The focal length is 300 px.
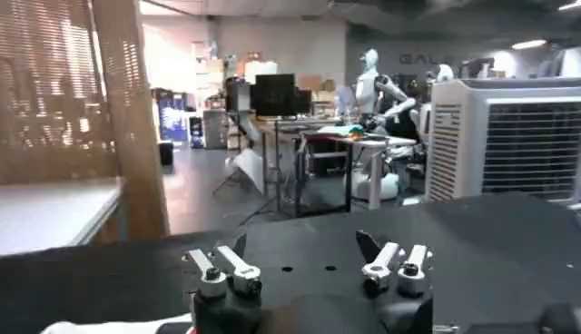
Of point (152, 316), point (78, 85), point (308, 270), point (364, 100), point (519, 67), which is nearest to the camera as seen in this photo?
point (152, 316)

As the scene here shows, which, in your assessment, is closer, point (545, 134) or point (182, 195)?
point (545, 134)

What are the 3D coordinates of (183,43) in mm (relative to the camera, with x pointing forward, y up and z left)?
(6267, 2606, 2194)

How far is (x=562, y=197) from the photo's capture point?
148.6cm

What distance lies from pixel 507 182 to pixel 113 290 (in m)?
1.652

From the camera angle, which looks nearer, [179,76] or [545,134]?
[545,134]

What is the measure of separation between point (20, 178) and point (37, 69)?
0.414 meters

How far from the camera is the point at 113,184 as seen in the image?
3.460 ft

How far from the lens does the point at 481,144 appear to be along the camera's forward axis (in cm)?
140.6

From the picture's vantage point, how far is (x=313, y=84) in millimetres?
6620

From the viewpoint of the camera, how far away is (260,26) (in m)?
6.402

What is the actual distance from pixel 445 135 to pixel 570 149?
556mm

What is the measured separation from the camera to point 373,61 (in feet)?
10.985

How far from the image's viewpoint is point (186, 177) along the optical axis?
4456 millimetres

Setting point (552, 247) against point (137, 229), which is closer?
point (552, 247)

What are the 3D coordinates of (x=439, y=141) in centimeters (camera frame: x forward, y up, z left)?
(164.5, 14.3, -83.6)

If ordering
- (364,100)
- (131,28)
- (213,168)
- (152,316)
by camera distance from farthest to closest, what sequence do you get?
(213,168) > (364,100) > (131,28) > (152,316)

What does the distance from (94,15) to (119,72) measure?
254mm

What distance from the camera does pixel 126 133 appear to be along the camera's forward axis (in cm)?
108.2

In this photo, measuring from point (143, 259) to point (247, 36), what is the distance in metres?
6.610

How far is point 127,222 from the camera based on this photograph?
3.795ft

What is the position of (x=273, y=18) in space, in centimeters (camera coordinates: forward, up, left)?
(637.6, 317.3, 31.0)

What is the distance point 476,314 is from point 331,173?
4150 millimetres
